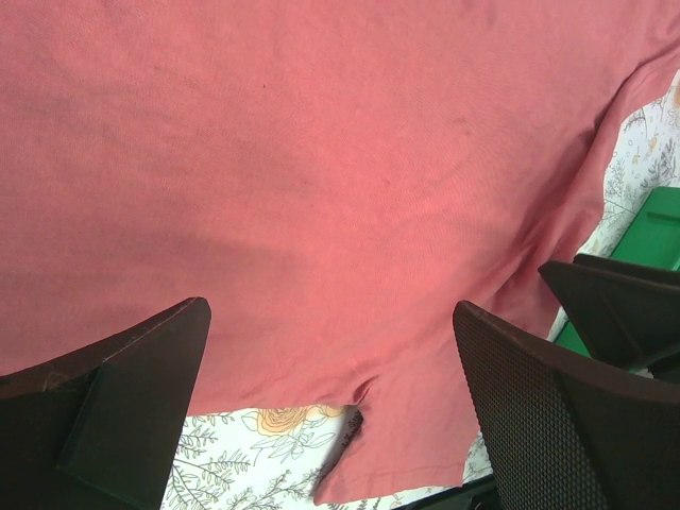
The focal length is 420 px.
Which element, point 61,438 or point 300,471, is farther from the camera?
point 300,471

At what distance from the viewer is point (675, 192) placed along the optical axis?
18.22 inches

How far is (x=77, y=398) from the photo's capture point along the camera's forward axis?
0.246 ft

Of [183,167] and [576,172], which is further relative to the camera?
[576,172]

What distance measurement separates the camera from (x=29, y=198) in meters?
0.138

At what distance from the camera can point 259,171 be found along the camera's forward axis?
18.5 cm

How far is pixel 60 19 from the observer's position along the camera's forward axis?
0.129 metres

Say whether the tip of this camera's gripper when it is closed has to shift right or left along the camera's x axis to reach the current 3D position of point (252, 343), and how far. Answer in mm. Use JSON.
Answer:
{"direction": "left", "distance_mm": 39}

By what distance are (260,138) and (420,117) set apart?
0.324 ft

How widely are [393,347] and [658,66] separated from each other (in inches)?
14.83

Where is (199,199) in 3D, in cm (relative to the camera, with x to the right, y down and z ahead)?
(-5.5, -2.5, 17.3)

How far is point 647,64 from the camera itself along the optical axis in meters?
0.376

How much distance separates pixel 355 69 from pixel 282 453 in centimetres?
21.9

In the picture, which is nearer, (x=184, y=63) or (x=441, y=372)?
(x=184, y=63)

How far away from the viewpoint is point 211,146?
0.555 feet

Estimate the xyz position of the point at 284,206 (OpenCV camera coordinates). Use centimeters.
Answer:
(-2.3, -2.5, 19.8)

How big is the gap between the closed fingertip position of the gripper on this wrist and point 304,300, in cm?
7.6

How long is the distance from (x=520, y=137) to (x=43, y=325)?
0.985 ft

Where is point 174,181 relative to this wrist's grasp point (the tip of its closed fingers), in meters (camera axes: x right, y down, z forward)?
(-0.061, -0.049, 0.015)

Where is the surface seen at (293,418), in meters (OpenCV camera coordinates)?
(-0.023, 0.095, 0.248)

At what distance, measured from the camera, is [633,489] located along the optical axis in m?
0.063

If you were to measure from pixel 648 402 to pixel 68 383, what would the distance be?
0.314 ft

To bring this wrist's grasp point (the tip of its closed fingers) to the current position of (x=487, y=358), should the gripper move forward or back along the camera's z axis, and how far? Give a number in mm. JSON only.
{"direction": "back", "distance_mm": 33}

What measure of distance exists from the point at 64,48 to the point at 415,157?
0.172m

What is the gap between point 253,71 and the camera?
16.9 cm

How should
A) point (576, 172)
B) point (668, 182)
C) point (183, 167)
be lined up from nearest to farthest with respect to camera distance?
point (183, 167) → point (576, 172) → point (668, 182)

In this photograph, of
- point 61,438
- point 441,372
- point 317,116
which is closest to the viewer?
point 61,438
